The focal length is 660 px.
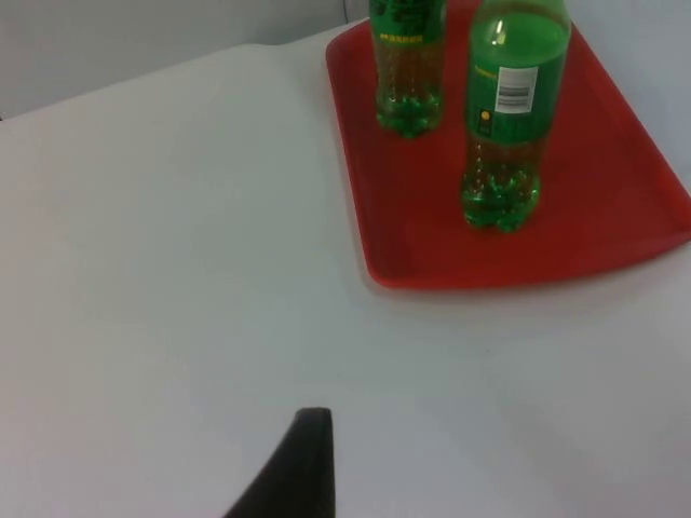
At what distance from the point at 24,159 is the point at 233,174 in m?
0.213

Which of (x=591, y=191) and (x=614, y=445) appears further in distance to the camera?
(x=591, y=191)

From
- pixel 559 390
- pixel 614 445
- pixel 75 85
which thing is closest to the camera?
pixel 614 445

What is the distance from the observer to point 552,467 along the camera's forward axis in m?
0.404

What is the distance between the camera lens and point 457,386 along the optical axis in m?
0.445

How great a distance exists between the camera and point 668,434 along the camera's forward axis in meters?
0.411

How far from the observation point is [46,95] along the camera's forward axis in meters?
0.690

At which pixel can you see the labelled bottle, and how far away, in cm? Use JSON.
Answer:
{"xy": [507, 120], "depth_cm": 44.3}

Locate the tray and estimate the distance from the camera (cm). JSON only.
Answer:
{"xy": [605, 183], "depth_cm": 55.1}

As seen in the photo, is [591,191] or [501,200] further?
[591,191]

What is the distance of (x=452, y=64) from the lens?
679 mm

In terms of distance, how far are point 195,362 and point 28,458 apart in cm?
12.2

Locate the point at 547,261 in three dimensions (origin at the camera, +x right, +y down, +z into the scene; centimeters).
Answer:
(14.9, -0.7, 50.1)

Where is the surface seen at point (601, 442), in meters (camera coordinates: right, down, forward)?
(0.155, 0.106, 0.411)

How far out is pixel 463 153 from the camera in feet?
1.937

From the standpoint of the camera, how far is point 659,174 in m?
0.546

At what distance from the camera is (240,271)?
52.7cm

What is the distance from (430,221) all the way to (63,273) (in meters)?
0.302

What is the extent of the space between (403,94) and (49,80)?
0.369 meters
